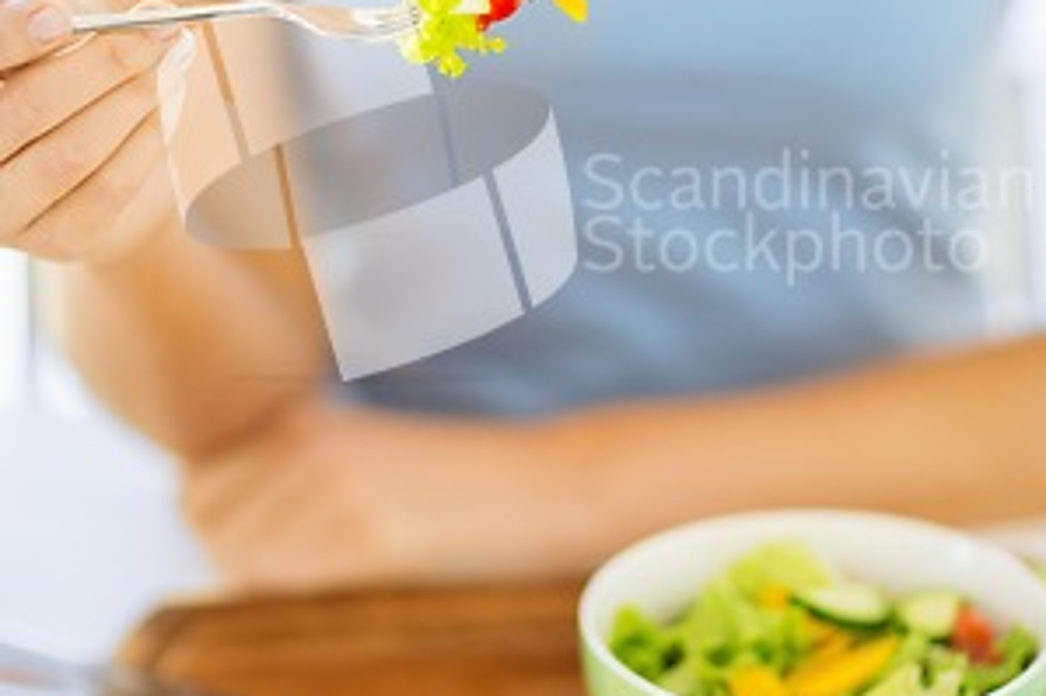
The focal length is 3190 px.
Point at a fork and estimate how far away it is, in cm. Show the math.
Pixel: (271, 12)
Edges: (78, 15), (418, 19)
Apparent span = √((418 − 78)² + (19 − 15)²) = 340 px
True span ≈ 10.4 cm
Distance = focal length × true span / apparent span = 3190 × 10.4 / 340 = 97.6 cm
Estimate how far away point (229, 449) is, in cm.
122.7
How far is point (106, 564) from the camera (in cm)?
125.2
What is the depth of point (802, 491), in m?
1.217
